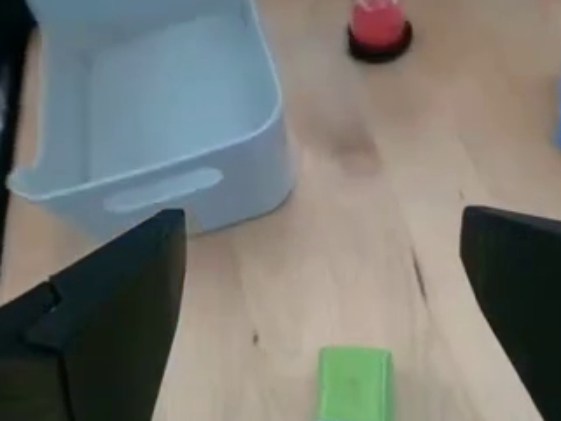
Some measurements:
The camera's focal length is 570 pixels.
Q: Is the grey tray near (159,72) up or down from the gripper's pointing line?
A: down
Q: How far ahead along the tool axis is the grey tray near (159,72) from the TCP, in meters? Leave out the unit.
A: 0.296
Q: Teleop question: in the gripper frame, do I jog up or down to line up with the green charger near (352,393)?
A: down
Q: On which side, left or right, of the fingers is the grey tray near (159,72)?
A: left
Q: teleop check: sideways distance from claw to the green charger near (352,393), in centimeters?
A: 2.0 to the right
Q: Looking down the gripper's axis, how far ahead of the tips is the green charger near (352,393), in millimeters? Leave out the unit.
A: 84
